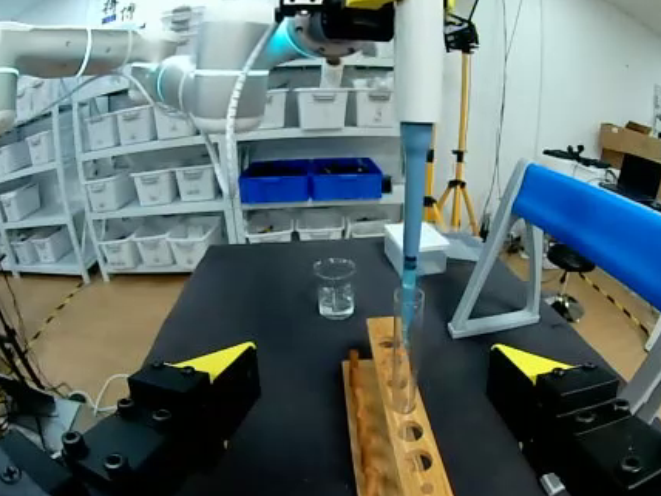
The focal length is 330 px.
the point at x=201, y=163 compared to the point at x=581, y=203, nearer: The point at x=581, y=203.
the point at x=190, y=317 distance from viewpoint: 0.532 meters.
the point at x=193, y=164 camera depth: 2.173 meters.
the point at x=308, y=407 camera depth: 0.363 meters.
